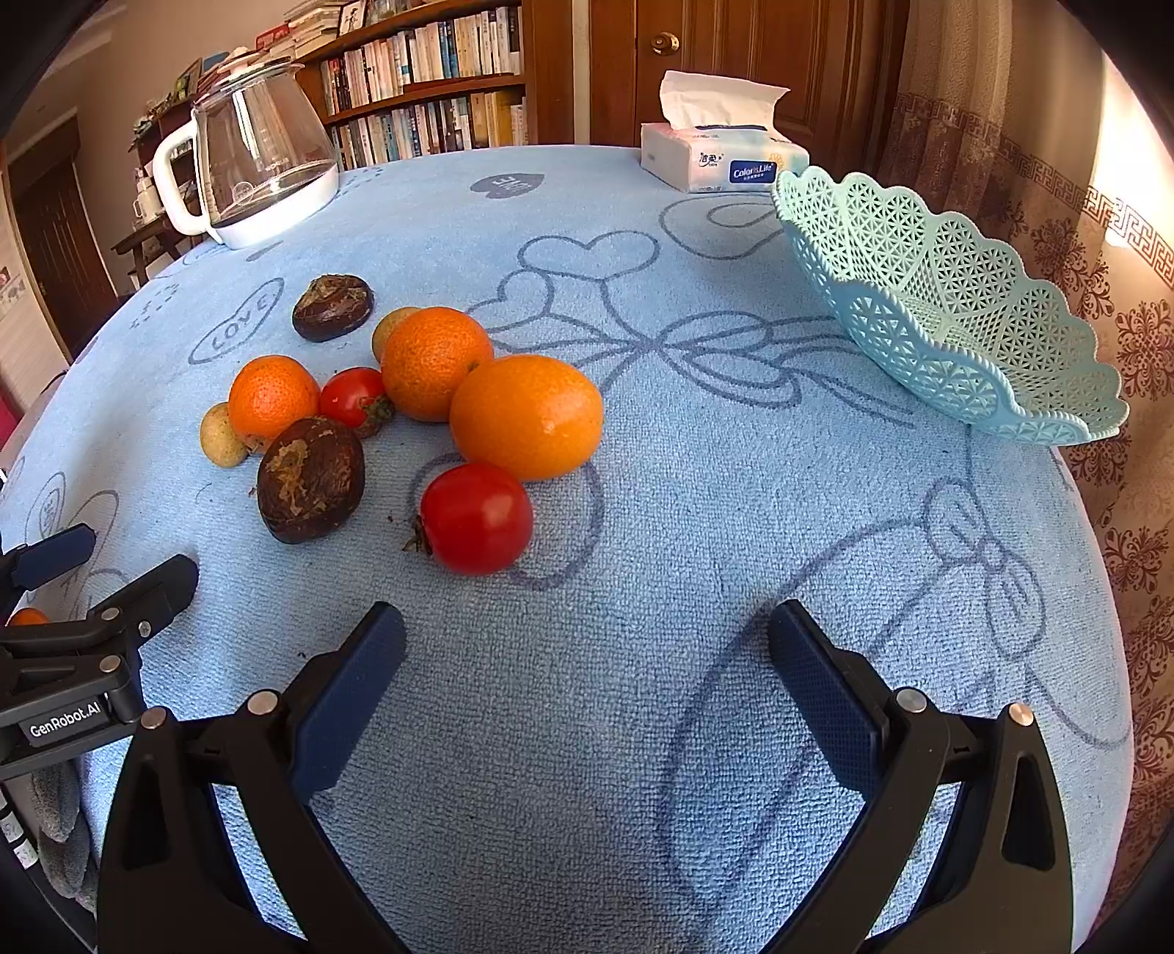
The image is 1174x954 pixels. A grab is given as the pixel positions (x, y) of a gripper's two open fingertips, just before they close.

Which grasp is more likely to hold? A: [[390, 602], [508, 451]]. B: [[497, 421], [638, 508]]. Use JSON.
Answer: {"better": "A", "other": "misses"}

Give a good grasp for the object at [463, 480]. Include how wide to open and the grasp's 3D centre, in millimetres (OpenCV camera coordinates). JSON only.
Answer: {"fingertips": [[376, 582], [569, 499]], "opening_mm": 58, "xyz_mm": [-29, 16, 117]}

